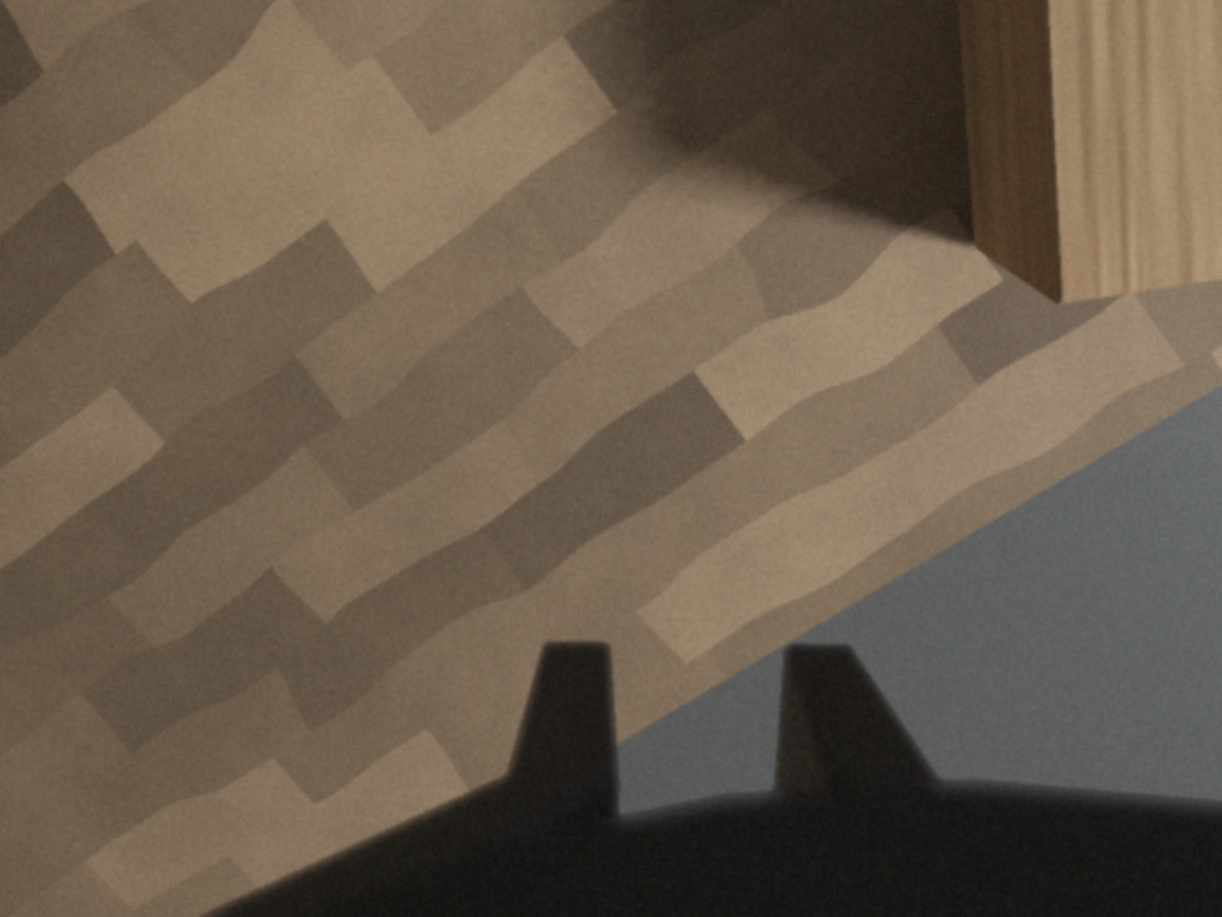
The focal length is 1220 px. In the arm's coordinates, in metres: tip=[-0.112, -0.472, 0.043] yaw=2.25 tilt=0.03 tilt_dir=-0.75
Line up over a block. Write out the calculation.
Block: pixel (1098, 111)
Where the gripper would land: (646, 319)
Error right in the picture ≈ 0.056 m
Error up in the picture ≈ 0.039 m
Picture right, in the arm's axes = (cos(yaw), sin(yaw)) = (cos(2.25), sin(2.25)) = (-0.628, 0.778)
Picture up, in the arm's axes = (-sin(yaw), cos(yaw)) = (-0.778, -0.628)
Move = error right * picture right + error up * picture up = 0.056 * (-0.628, 0.778) + 0.039 * (-0.778, -0.628) = (-0.066, 0.019) m
New position = tip + move = (-0.112, -0.472) + (-0.066, 0.019) = (-0.178, -0.453) m
Length of the move = sqrt((-0.066)^2 + 0.019^2) = 0.069 m
Lined up before moving (within 0.02 m)? 0.069 >= 0.02, so no
